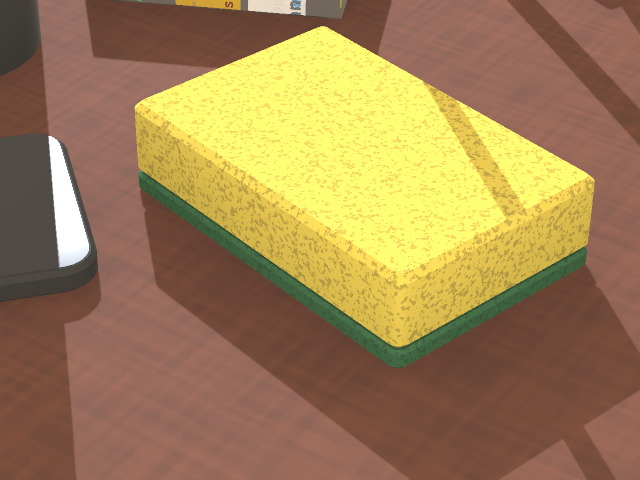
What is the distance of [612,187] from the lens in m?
0.540

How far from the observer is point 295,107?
0.518 m

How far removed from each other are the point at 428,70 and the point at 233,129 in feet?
0.356

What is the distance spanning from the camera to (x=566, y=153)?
0.555 metres

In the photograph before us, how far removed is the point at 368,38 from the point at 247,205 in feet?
0.455

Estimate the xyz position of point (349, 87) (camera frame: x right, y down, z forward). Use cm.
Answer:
(0.9, -4.5, 52.8)

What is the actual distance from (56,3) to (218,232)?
0.520 ft

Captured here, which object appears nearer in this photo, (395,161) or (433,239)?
(433,239)

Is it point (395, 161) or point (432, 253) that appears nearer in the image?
point (432, 253)

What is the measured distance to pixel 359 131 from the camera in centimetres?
50.8

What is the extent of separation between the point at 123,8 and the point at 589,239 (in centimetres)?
20.0

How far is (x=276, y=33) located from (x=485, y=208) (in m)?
0.162

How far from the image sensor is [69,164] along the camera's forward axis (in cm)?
53.4

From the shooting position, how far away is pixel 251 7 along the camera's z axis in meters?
0.625

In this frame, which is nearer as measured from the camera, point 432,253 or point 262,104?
point 432,253

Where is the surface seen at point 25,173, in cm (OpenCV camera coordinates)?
(-8.6, -1.9, 52.8)

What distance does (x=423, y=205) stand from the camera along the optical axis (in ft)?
1.569

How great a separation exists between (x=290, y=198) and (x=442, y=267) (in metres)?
0.048

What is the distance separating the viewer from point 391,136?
50.6 centimetres

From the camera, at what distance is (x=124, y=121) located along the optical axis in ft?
1.863

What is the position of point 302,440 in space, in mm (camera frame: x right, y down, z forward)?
(-4, 50, 447)
